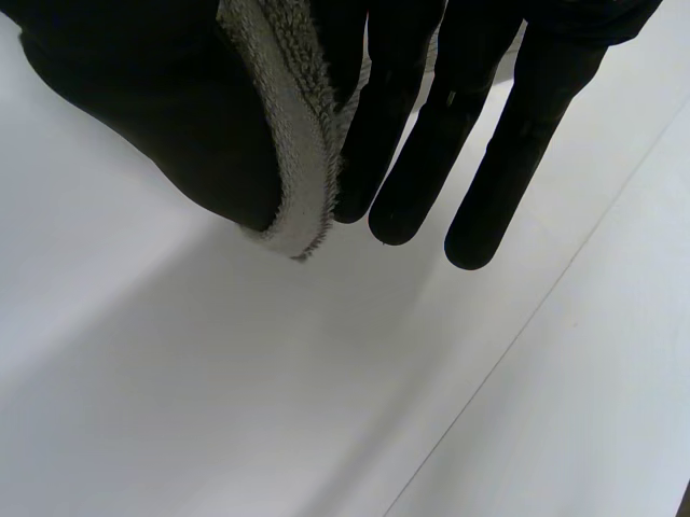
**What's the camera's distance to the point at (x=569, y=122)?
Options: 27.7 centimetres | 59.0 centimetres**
27.7 centimetres

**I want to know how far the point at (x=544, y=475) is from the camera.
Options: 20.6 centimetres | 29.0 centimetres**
20.6 centimetres

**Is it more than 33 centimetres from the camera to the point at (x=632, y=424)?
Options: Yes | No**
No

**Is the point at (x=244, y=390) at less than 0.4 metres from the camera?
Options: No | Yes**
Yes

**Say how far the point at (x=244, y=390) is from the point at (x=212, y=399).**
1.3 centimetres

